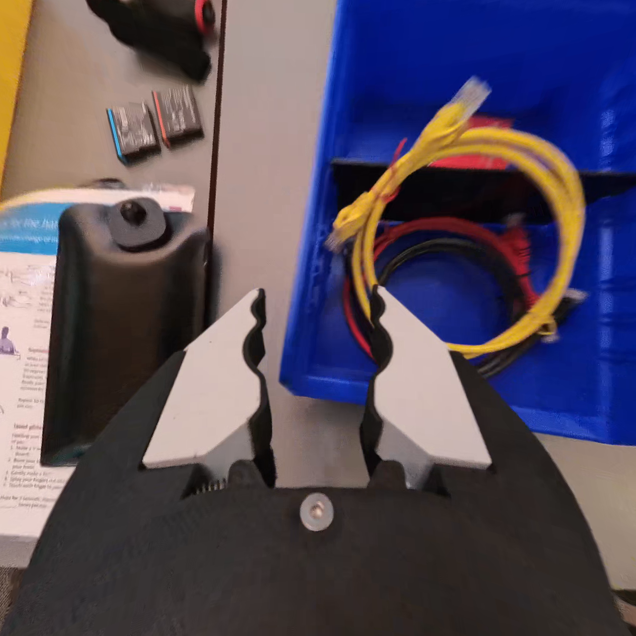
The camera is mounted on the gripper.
Q: Is the point at column 153, row 360 at less than 16 cm from the camera? Return a boolean.
A: false
Q: What's the range from the camera to the point at column 268, row 101 in centimeters?
A: The camera is 27.3 cm from the point at column 268, row 101.
Q: Between the point at column 619, row 423 and the point at column 242, row 374, which is at greater depth?
A: Probably the point at column 619, row 423.
Q: Estimate the distance from the camera to the point at column 550, row 354. (in centimeters)
A: 21.9 cm from the camera.
Q: Find out if the point at column 527, row 114 is farther than 14 cm from the camera
Return a boolean.
A: true
